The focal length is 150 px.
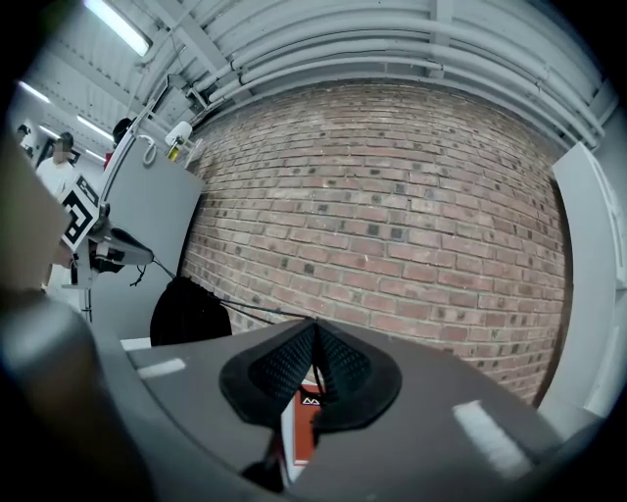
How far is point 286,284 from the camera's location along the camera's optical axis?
21.11 inches

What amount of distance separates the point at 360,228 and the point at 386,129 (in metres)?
0.52

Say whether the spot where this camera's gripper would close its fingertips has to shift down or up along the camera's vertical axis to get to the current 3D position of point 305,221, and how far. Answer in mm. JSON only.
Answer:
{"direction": "up", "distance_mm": 155}

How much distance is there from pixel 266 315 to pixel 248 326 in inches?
4.62

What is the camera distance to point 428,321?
0.37 meters

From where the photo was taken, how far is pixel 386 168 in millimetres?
509

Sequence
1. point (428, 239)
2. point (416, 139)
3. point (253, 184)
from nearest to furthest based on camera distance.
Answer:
point (428, 239)
point (416, 139)
point (253, 184)

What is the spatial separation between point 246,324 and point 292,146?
0.87 meters

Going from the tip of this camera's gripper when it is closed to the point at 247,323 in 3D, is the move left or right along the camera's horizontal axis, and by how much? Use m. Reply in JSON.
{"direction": "left", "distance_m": 0.286}

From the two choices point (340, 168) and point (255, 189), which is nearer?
point (340, 168)

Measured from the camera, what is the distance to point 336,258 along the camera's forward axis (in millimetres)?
501

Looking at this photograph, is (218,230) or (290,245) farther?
(218,230)

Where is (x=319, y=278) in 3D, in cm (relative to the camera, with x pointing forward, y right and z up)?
(50.5, 1.1, -10.9)

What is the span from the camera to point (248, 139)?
819 mm

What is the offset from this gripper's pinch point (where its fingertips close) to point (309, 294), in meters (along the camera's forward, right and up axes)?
(0.398, -0.019, -0.112)

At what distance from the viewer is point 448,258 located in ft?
1.28

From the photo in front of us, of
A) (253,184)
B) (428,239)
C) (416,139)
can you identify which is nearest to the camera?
(428,239)

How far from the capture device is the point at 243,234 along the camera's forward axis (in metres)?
0.65

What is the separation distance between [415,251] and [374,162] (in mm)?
382

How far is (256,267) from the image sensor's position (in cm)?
59.2

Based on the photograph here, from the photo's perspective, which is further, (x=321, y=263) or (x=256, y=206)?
(x=256, y=206)

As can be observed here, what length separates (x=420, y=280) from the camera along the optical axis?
1.336 feet

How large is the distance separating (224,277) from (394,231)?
748mm

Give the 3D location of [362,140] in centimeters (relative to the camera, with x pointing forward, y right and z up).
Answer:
(56.4, 20.8, 47.9)

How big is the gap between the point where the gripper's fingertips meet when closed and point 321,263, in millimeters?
409

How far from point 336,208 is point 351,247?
0.518 feet

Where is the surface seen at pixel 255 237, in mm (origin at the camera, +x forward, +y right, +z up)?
(622, -270, 43)
